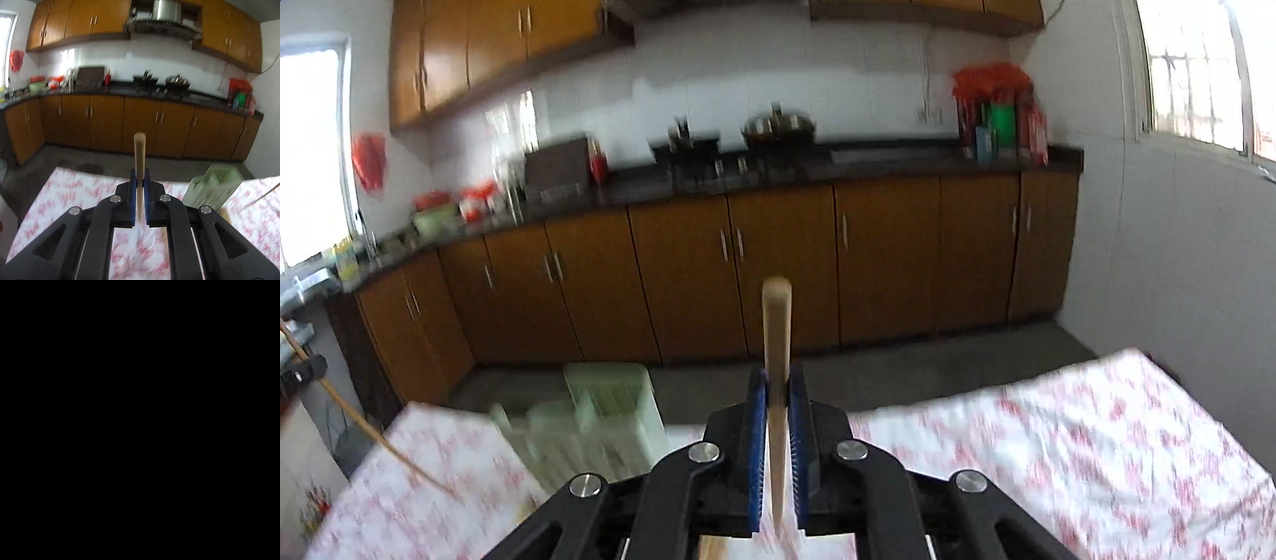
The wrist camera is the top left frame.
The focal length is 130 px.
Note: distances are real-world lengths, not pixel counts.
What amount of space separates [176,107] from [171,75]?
0.655m

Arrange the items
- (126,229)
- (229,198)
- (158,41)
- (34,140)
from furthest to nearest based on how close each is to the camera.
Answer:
1. (158,41)
2. (34,140)
3. (229,198)
4. (126,229)

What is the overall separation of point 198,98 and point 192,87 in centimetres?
22.1

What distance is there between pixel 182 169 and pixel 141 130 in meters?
0.644

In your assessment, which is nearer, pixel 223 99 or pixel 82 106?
pixel 82 106

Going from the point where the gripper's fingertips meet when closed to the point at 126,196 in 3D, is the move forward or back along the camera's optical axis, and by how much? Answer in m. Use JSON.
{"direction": "back", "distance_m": 0.051}

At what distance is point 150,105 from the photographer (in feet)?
4.244

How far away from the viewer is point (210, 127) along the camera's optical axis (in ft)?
4.515

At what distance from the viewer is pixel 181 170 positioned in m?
1.423

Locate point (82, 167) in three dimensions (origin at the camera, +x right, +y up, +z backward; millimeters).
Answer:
(-617, -298, -1303)

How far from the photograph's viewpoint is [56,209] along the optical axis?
26.7cm

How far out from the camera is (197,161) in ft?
5.296

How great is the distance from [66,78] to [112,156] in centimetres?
132.5

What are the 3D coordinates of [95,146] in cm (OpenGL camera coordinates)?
(-53.2, -8.1, -153.3)

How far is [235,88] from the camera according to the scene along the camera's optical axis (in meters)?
1.487

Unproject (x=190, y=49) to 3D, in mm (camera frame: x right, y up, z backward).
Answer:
(713, 1277, -1441)

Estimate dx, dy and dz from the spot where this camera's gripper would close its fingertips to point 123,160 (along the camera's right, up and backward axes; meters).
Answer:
(-0.184, -0.201, -1.377)

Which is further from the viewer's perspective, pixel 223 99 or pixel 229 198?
pixel 223 99

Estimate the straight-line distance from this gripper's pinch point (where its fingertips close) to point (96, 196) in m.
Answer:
0.271

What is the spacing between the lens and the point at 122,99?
1275 millimetres

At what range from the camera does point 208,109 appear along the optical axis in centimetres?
128.0

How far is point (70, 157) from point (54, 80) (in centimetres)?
119.3

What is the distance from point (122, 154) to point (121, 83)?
966 mm

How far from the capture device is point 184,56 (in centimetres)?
150.3

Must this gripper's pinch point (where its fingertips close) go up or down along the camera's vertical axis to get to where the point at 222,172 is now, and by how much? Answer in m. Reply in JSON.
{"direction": "down", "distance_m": 0.048}

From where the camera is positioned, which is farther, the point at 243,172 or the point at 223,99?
the point at 223,99

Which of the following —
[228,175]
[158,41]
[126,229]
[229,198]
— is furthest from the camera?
[158,41]
